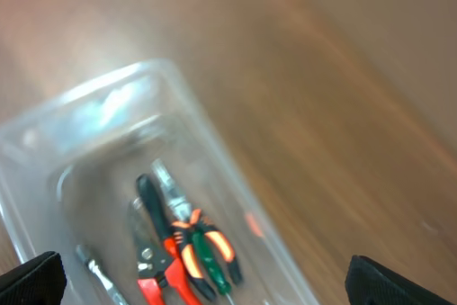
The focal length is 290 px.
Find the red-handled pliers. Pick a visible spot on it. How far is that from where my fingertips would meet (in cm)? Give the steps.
Where the fingertips would meet: pixel (204, 268), depth ≈ 9.5 cm
Red-handled pliers: pixel (160, 268), depth ≈ 31.0 cm
Ahead = object depth - fingertip depth = 31.0 - 9.5 = 21.5 cm
Right of the fingertips ≈ -4.7 cm
Down from the fingertips ≈ 8.0 cm
Total distance = sqrt(ahead^2 + right^2 + down^2) = sqrt(21.5^2 + (-4.7)^2 + 8.0^2) = 23.4 cm
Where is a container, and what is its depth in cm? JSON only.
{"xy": [65, 157], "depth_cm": 34.5}
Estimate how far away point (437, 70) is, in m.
0.44
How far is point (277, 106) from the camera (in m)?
0.40
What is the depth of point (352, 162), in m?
0.39
